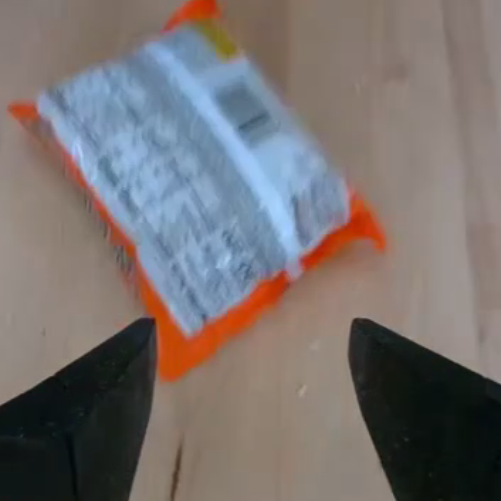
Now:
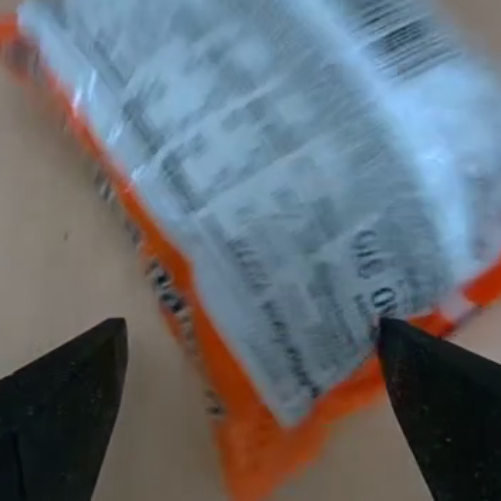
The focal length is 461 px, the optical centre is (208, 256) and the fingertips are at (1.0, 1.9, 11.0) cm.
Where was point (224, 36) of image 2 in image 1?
[156, 125]
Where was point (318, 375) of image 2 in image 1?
[207, 307]
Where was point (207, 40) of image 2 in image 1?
[145, 125]
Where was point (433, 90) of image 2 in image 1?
[271, 152]
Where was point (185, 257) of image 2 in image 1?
[132, 243]
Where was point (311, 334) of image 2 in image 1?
[202, 285]
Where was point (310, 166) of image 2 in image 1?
[199, 195]
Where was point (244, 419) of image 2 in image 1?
[165, 331]
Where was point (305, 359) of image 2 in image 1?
[199, 299]
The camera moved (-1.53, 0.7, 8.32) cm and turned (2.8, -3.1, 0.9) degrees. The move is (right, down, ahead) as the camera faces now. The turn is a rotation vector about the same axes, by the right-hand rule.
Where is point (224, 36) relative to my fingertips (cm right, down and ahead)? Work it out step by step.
In image 1: (156, 125)
Lens distortion: small
Without the rotation = (156, 125) rotated by (-2.8, 3.1, -0.9) degrees = (180, 150)
Parallax in y = 150 - 36 = 114 px
Pixels from centre = 150 - 256 = -106 px
Depth = (focal length * move down - pixels from centre * move ahead) / parallax = (461 * 0.7 - (-106) * 8.32) / 114 = (322.7 - (-881.92)) / 114 = 1204.62 / 114 = 10.6 cm
Right of the camera = (x - centre x) * depth / focal length = (224 - 208) * 10.6 / 461 = 0.4 cm
Down from the camera = (y - centre y) * depth / focal length = (36 - 256) * 10.6 / 461 = -5.1 cm
Offset = (right, down, depth) - fingertips = (0.4, -5.1, 10.6) - (1.0, 1.9, 11.0) = (-0.6, -7.0, -0.4) cm
Would the fingertips close on that exact spot? no
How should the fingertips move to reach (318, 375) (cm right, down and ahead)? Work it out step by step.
In image 1: (207, 307)
Lens distortion: small
Without the rotation = (207, 307) rotated by (-2.8, 3.1, -0.9) degrees = (233, 330)
Parallax in x = 233 - 318 = -85 px
Pixels from centre = 233 - 208 = 25 px
Depth = (focal length * move right - pixels from centre * move ahead) / parallax = (461 * (-1.53) - 25 * 8.32) / (-85) = (-705.33 - 208) / (-85) = -913.33 / (-85) = 10.7 cm
Right of the camera = (x - centre x) * depth / focal length = (318 - 208) * 10.7 / 461 = 2.6 cm
Down from the camera = (y - centre y) * depth / focal length = (375 - 256) * 10.7 / 461 = 2.8 cm
Offset = (right, down, depth) - fingertips = (2.6, 2.8, 10.7) - (1.0, 1.9, 11.0) = (1.6, 0.9, -0.3) cm
Would the fingertips close on that exact spot? yes
